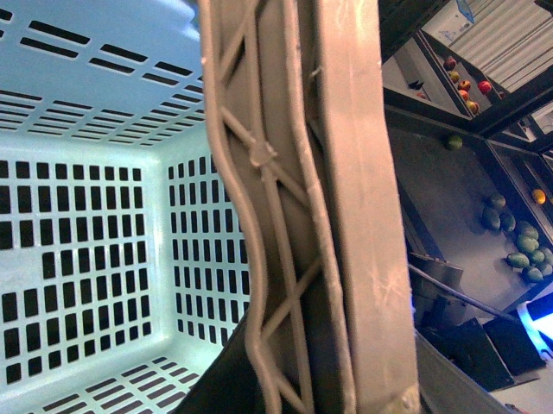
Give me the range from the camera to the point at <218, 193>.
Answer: The point at <218, 193> has a depth from the camera of 296 millimetres.
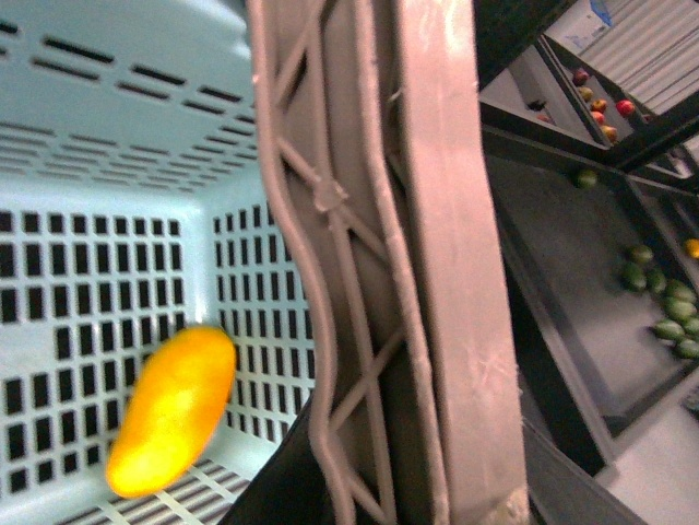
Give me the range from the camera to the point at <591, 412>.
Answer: The point at <591, 412> has a depth from the camera of 735 millimetres.
